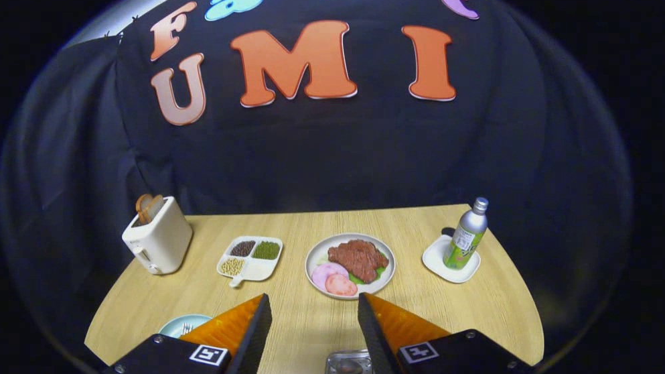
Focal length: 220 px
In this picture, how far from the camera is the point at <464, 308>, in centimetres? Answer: 31.4
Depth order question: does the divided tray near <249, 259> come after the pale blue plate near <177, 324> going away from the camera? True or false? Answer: True
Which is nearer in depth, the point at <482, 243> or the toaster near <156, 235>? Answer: toaster near <156, 235>
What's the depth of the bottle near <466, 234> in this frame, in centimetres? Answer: 37.6
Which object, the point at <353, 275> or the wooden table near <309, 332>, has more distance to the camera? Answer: point at <353, 275>
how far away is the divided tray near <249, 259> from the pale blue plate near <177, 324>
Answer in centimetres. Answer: 26.9
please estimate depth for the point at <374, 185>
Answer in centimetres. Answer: 72.5
